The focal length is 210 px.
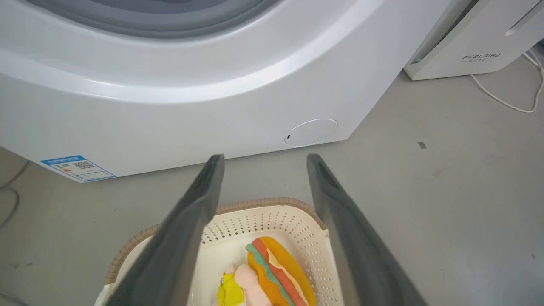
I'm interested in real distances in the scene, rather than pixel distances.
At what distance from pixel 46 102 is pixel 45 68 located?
4.4cm

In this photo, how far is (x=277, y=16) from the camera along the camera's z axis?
0.228m

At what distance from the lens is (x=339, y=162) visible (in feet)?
1.674

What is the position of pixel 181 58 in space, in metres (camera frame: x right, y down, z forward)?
(-0.107, -0.109, 0.249)

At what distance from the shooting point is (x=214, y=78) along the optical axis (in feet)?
0.927

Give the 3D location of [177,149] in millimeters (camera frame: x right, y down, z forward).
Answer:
(-172, 3, 389)

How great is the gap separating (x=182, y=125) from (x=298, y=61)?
0.652ft

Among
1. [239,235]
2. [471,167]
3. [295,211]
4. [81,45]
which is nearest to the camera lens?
[81,45]

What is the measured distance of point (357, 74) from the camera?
306mm

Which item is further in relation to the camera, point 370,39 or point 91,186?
point 91,186

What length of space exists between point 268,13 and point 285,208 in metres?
0.254

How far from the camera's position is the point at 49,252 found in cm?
39.1

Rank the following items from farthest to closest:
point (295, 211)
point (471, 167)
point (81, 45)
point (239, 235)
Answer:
point (471, 167)
point (239, 235)
point (295, 211)
point (81, 45)

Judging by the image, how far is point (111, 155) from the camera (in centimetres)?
36.2

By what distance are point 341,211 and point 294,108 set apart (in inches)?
11.62

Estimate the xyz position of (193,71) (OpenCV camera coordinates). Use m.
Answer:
(-0.100, -0.100, 0.268)

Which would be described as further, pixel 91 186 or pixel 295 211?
pixel 91 186

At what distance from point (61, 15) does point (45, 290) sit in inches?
19.10

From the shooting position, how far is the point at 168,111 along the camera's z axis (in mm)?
295

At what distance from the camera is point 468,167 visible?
1.715ft

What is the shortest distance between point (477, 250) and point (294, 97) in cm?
51.8

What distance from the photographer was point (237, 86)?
28.8 centimetres
